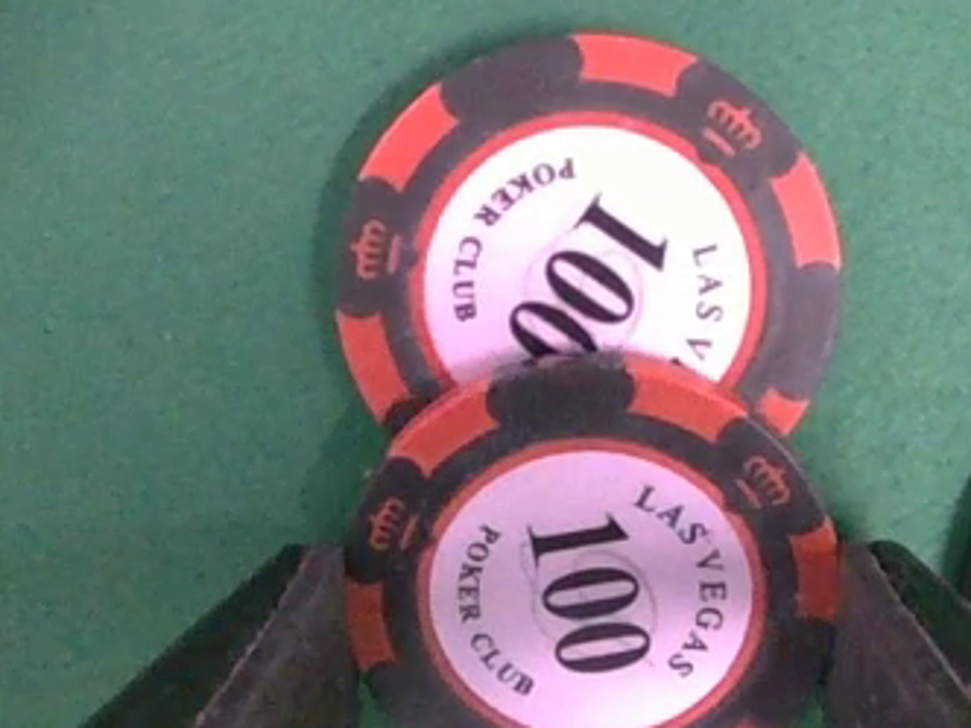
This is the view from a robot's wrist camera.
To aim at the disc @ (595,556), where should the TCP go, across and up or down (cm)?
Right 0.1 centimetres / up 1.0 centimetres
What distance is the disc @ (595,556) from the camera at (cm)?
Roughly 8.7 centimetres
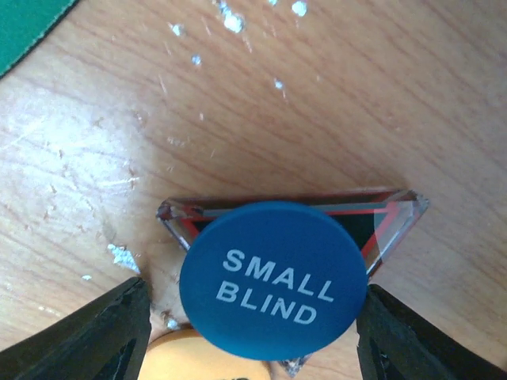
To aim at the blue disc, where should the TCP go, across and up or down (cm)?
Right 0.4 centimetres / up 1.6 centimetres
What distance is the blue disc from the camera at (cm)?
Roughly 7.9 centimetres
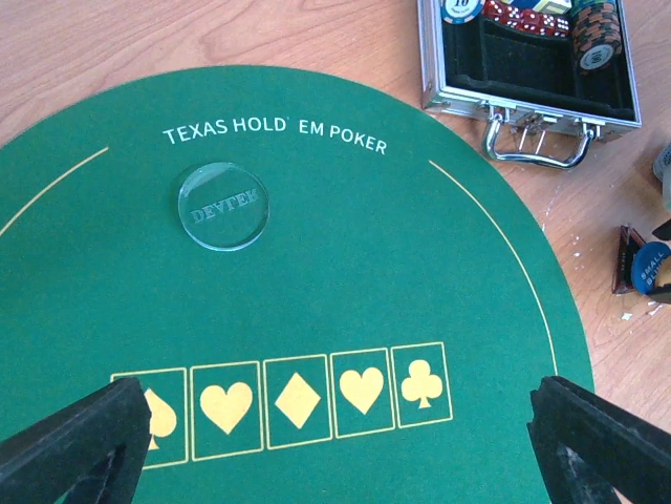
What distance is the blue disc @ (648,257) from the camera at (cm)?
Roughly 34.7 centimetres
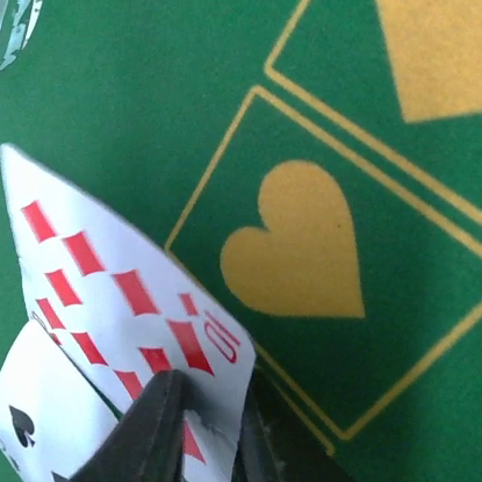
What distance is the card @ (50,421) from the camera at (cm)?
Roughly 13.8 centimetres
